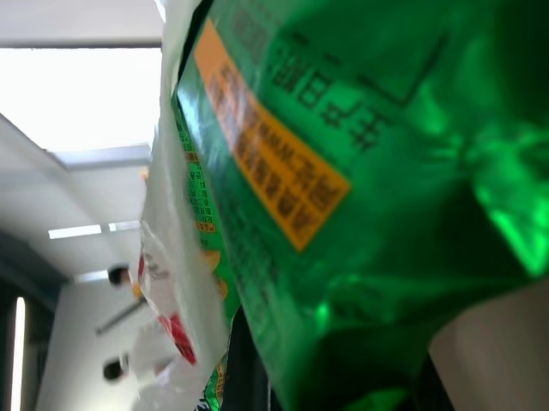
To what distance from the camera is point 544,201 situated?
0.170ft

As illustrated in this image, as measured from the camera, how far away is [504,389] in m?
0.11

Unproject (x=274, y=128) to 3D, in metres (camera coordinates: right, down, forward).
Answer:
(0.001, -0.017, 0.074)

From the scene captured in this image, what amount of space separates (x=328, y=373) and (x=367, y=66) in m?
0.06

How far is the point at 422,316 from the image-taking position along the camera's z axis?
0.202ft

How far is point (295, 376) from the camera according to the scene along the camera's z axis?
0.07 m

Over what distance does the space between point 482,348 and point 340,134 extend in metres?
0.10

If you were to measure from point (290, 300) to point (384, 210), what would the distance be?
27 millimetres

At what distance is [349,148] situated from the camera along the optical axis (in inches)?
2.49

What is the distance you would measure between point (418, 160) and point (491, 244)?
0.02 m

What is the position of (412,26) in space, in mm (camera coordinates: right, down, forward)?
(26, -33, 61)

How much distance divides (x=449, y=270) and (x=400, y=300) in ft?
0.04

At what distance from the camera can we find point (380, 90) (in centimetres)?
6.2

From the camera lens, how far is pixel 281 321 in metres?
0.07

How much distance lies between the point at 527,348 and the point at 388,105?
91mm

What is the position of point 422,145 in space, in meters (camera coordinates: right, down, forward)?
(0.027, -0.011, 0.060)

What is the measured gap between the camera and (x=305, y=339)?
0.07 metres

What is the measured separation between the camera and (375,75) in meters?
0.06
